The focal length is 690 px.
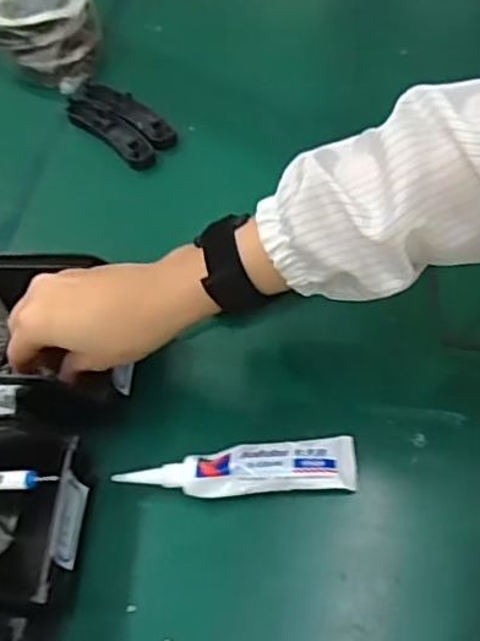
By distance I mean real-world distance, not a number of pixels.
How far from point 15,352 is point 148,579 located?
0.167 metres

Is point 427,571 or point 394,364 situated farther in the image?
point 394,364

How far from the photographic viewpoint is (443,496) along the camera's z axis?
1.400 ft

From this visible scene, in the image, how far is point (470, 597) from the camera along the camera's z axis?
1.278 feet

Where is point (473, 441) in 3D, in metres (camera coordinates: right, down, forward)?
(0.156, 0.081, 0.443)

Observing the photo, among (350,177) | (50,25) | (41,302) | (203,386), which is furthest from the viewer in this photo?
(50,25)

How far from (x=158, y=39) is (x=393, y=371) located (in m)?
0.515

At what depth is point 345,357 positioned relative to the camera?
48.4 centimetres

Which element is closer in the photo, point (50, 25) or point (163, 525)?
point (163, 525)

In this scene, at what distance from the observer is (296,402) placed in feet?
1.564

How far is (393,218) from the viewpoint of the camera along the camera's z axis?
13.54 inches

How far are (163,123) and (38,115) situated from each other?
0.154 m

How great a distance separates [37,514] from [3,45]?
19.91 inches

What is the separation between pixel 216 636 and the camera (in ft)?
1.307

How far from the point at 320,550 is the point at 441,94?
0.894 feet

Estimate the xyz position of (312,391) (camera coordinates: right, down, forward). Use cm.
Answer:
(5.2, 5.0, 47.9)

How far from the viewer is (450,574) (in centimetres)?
40.0

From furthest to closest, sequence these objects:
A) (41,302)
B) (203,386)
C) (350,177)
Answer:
(203,386) → (41,302) → (350,177)

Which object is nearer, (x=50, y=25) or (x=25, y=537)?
(x=25, y=537)

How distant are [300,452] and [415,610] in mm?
117

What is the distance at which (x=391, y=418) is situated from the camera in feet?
1.511

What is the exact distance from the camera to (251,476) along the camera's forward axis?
17.15 inches

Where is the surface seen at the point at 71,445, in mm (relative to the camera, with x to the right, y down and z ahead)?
(-102, 78, 438)
